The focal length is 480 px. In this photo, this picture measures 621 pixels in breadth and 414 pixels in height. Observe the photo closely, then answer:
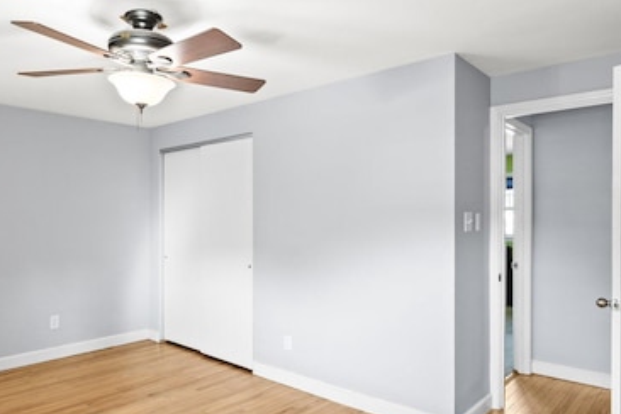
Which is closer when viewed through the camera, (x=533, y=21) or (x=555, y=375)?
(x=533, y=21)

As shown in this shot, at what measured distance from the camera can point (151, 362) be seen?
4.37 m

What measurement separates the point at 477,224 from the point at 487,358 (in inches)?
39.4

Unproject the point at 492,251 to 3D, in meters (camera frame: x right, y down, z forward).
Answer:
(1.29, 0.33, 3.71)

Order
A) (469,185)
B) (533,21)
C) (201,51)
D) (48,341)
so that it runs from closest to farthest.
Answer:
(201,51), (533,21), (469,185), (48,341)

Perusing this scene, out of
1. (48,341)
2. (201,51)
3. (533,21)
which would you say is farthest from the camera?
(48,341)

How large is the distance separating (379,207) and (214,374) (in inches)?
81.9

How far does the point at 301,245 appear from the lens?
3901 mm

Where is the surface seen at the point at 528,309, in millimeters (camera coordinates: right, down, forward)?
(1883, 918, 4551)

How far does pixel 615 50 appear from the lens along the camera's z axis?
129 inches

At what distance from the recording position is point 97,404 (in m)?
3.31

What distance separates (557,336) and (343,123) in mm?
2687

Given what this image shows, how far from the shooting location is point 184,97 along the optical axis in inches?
156

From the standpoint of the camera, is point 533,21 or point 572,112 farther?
point 572,112

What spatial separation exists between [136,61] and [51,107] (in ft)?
7.82

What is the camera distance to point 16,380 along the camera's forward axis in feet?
12.1

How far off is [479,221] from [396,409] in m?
1.42

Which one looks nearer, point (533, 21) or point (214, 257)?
point (533, 21)

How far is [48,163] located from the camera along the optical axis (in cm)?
431

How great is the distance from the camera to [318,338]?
3.77m

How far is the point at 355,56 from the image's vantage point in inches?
125

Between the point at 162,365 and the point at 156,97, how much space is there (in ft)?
9.32

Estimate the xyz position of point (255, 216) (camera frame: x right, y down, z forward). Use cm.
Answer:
(-51, 9, 424)
